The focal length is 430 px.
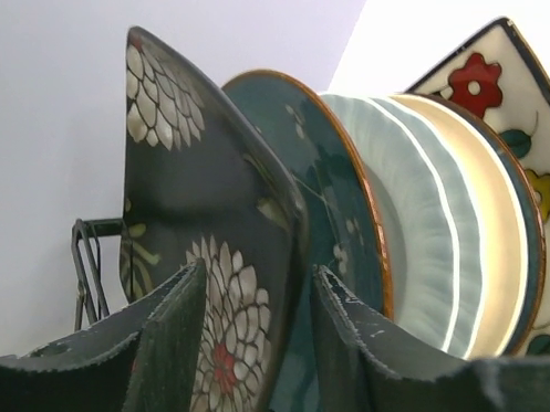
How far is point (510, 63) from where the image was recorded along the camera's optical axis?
26.4 cm

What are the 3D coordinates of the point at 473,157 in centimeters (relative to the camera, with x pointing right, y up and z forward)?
(10.6, 2.6, 23.1)

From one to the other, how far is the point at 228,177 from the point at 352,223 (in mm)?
55

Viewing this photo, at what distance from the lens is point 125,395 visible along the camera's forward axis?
6.7 centimetres

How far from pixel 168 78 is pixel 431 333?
17.7 cm

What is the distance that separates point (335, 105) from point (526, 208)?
4.61 inches

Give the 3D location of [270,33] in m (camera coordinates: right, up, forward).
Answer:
(-0.005, 0.210, 0.534)

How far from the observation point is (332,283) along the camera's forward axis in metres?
0.12

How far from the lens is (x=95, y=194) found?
0.40m

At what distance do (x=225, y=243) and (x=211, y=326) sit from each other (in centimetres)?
4.1

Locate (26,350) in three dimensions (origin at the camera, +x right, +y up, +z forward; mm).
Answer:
(-246, -143, 418)

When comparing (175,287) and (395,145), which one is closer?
(175,287)

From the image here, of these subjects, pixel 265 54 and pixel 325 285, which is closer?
pixel 325 285

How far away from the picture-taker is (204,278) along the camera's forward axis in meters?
0.14

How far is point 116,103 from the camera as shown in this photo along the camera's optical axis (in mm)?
367

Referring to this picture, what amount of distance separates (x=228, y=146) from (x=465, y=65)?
19.4 cm

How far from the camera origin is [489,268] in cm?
21.7

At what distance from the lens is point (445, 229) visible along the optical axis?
196mm

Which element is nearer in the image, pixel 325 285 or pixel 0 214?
pixel 325 285

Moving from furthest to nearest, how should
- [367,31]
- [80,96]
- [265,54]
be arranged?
[367,31], [265,54], [80,96]

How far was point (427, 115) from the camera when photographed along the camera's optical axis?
0.24 metres

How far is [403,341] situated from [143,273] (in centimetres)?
25.0

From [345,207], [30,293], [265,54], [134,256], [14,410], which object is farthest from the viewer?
[265,54]
